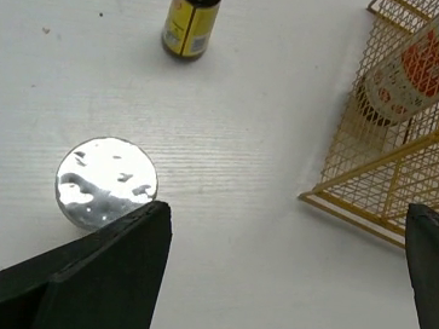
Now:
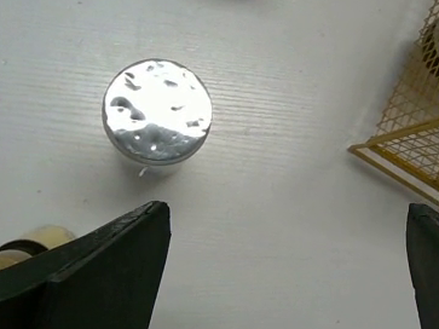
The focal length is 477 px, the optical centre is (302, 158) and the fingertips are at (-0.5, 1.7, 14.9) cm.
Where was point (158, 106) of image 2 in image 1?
[106, 179]
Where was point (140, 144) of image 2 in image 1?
[92, 215]
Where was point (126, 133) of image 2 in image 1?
[78, 206]
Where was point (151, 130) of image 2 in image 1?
[101, 201]
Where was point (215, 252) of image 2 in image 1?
[179, 308]
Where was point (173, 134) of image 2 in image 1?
[122, 204]
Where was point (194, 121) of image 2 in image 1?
[140, 189]
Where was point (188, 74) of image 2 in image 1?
[132, 147]
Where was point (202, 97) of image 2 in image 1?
[147, 166]
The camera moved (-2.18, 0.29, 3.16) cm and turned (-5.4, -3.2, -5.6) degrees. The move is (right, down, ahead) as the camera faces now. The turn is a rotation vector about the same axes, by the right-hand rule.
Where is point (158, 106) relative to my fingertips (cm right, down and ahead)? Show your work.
Match in image 1: (106, 179)
Lens distortion: small
Corrected for the turn = (106, 179) rotated by (5.4, 3.2, 5.6) degrees = (137, 117)
Shift in x = 137 - 158 = -21 px
Pixels from centre = 137 - 302 = -165 px
Depth = (focal length × move right - pixels from centre × move ahead) / shift = (477 × (-2.18) - (-165) × 3.16) / (-21) = (-1039.86 - (-521.4)) / (-21) = -518.46 / (-21) = 24.7 cm
Right of the camera = (x - centre x) × depth / focal length = (158 - 302) × 24.7 / 477 = -7.5 cm
Down from the camera = (y - centre y) × depth / focal length = (106 - 158) × 24.7 / 477 = -2.7 cm
Offset = (right, down, depth) - fingertips = (-7.5, -2.7, 24.7) - (-0.5, 1.7, 14.9) = (-7.0, -4.4, 9.8) cm
Between the fingers? no
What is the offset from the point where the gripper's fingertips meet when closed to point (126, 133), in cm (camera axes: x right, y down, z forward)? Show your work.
Match in image 1: (78, 206)
Lens distortion: small
Corrected for the turn = (78, 206) rotated by (5.4, 3.2, 5.6) degrees = (109, 140)
Shift in x = 109 - 126 = -17 px
Pixels from centre = 109 - 302 = -193 px
Depth = (focal length × move right - pixels from centre × move ahead) / shift = (477 × (-2.18) - (-193) × 3.16) / (-17) = (-1039.86 - (-609.88)) / (-17) = -429.98 / (-17) = 25.3 cm
Right of the camera = (x - centre x) × depth / focal length = (126 - 302) × 25.3 / 477 = -9.3 cm
Down from the camera = (y - centre y) × depth / focal length = (133 - 158) × 25.3 / 477 = -1.3 cm
Offset = (right, down, depth) - fingertips = (-9.3, -1.3, 25.3) - (-0.5, 1.7, 14.9) = (-8.8, -3.0, 10.4) cm
Between the fingers? no
